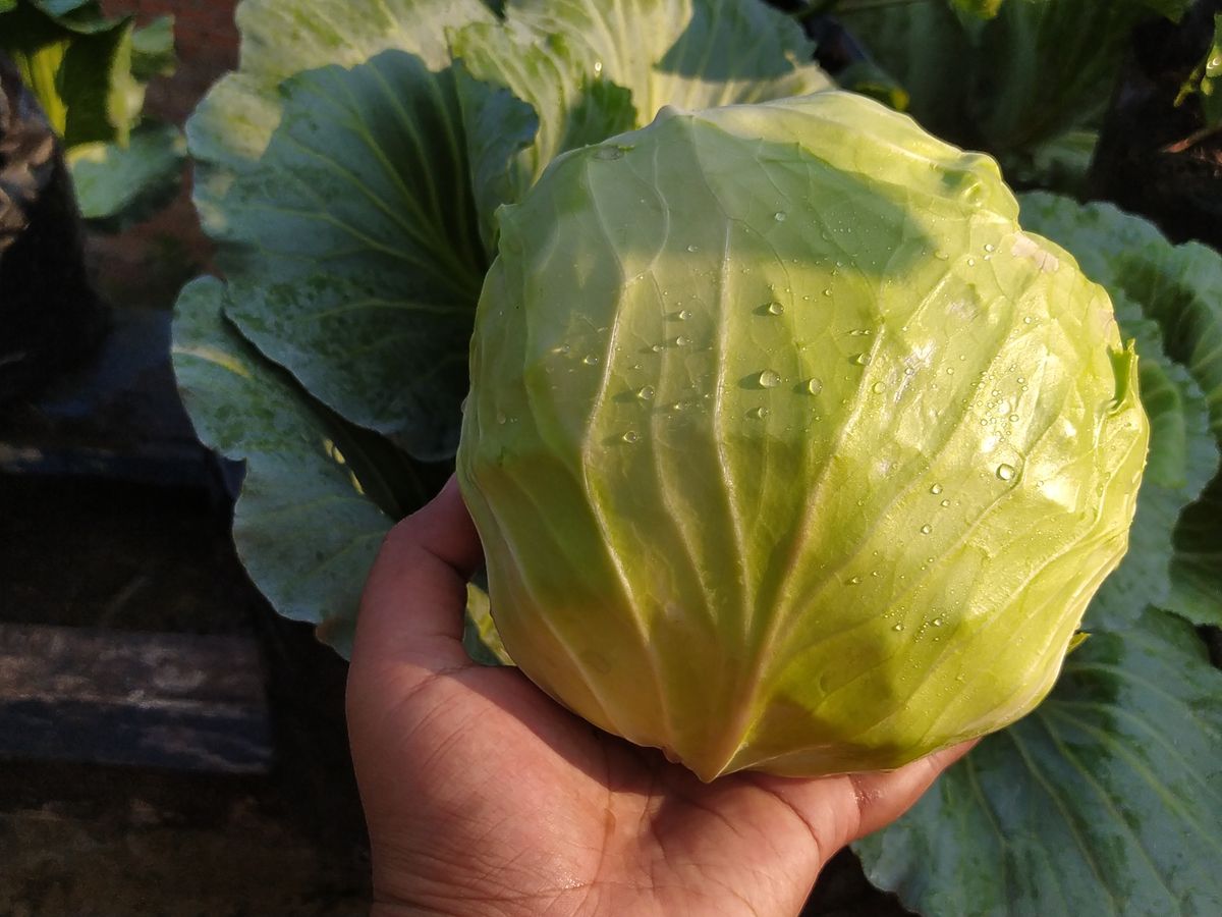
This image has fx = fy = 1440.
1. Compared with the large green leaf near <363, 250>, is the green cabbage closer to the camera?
Yes.
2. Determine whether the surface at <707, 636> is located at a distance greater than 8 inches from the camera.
Yes.
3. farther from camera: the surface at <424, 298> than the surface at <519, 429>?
Yes.
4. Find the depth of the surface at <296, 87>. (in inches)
19.2 inches.
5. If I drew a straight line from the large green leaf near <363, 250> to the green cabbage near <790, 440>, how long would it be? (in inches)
8.3 inches.
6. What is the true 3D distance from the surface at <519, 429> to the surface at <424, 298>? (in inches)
6.5 inches.
